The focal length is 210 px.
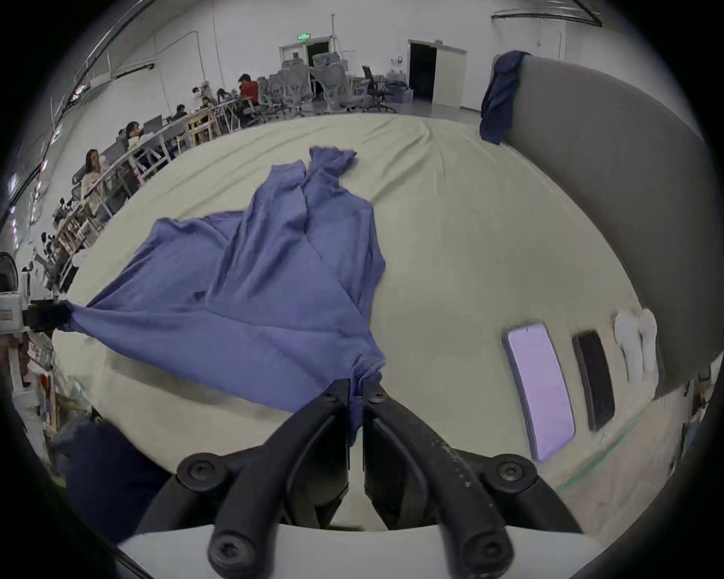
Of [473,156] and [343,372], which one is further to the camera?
[473,156]

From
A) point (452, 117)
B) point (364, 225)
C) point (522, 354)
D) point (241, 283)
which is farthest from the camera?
point (452, 117)

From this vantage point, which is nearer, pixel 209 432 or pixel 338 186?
pixel 209 432

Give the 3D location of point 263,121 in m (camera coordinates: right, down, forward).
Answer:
(-2.123, -3.622, 3.338)

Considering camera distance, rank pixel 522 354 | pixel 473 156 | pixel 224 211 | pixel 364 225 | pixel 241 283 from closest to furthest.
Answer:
pixel 522 354, pixel 241 283, pixel 364 225, pixel 224 211, pixel 473 156

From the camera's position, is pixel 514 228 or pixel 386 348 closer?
pixel 386 348

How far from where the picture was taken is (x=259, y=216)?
308 millimetres

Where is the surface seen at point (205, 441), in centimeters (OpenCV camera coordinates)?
(-16.5, 15.9, 14.6)

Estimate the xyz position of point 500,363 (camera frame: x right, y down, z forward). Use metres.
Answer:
(0.152, 0.080, 0.195)

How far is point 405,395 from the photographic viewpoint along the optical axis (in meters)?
0.183

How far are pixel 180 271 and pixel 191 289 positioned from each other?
0.057m

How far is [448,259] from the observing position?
279 mm

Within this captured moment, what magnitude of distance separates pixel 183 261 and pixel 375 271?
31.7 cm

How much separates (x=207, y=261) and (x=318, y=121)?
0.954 metres

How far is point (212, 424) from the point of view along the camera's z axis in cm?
16.0

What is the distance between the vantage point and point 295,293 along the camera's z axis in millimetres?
186

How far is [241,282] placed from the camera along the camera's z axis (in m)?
0.245

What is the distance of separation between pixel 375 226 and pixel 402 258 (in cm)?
6.9

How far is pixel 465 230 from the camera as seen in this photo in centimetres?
31.5

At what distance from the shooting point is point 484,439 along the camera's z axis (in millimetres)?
152

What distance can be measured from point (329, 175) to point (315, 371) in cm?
38.0

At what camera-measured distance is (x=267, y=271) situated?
9.59 inches

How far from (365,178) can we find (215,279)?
34.5 cm
